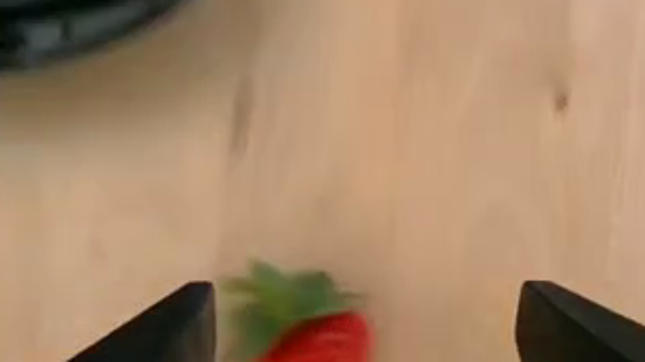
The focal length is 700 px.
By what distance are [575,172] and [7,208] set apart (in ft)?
0.504

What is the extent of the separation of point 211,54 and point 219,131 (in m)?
0.022

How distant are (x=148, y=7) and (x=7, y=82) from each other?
6.0 centimetres

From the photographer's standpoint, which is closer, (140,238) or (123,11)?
(123,11)

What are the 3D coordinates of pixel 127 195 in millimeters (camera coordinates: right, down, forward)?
(-52, 4, 182)

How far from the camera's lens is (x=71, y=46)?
14.9cm

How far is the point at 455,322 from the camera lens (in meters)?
0.186

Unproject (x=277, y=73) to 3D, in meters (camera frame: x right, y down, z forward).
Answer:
(-0.013, -0.029, 0.190)

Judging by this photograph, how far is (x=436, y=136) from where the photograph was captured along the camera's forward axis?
0.630ft

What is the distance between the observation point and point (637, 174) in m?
0.196

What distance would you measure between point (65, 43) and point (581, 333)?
11.7 centimetres

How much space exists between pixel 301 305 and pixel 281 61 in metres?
0.066

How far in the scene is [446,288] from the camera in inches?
7.34

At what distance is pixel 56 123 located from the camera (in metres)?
0.183

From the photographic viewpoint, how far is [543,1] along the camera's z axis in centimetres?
20.0

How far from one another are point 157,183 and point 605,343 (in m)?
0.128

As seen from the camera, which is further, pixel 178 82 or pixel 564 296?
pixel 178 82

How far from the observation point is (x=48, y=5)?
0.140 meters

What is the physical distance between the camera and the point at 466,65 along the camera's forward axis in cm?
19.6

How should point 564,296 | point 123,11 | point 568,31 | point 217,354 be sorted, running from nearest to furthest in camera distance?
point 564,296, point 123,11, point 217,354, point 568,31

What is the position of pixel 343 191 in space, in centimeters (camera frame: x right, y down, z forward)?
(0.5, 0.3, 18.7)

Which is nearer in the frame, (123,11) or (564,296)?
(564,296)

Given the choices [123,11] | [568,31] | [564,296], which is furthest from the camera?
[568,31]
